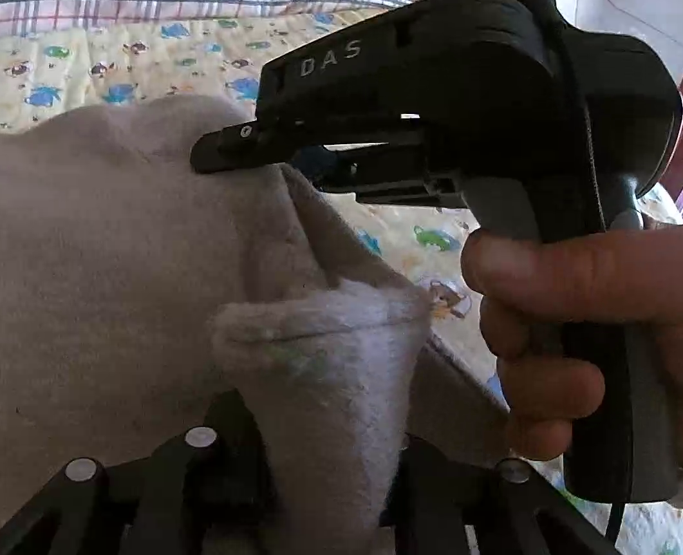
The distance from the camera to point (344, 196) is 27 centimeters.
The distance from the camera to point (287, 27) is 42 centimeters.
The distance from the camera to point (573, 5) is 115 centimeters.
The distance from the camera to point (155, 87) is 30 centimeters.
